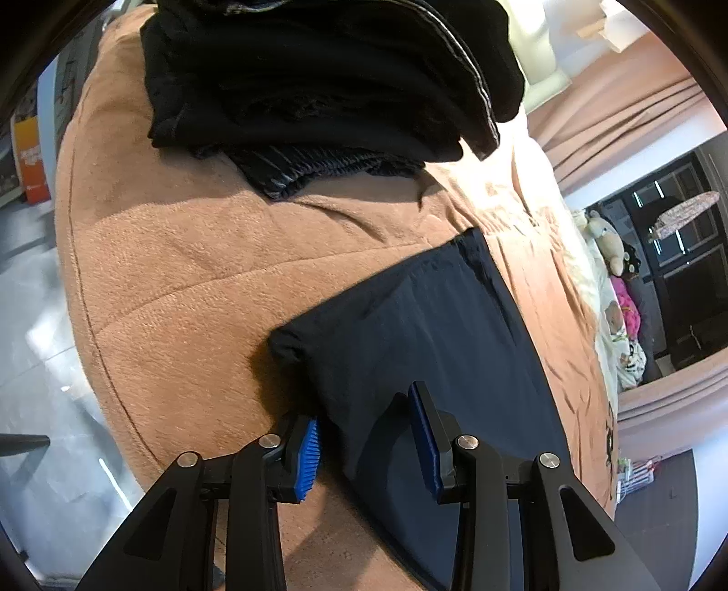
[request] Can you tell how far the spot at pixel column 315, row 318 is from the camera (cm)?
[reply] 11.9 cm.
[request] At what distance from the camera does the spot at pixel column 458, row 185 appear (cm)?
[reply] 33.6 cm.
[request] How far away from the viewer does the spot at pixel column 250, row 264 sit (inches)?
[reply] 4.5 in.
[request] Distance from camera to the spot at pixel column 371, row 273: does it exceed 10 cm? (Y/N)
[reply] Y.
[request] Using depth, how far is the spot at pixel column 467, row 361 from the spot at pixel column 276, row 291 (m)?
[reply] 0.125 m.
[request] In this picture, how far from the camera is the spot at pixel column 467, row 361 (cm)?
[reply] 17.3 cm.
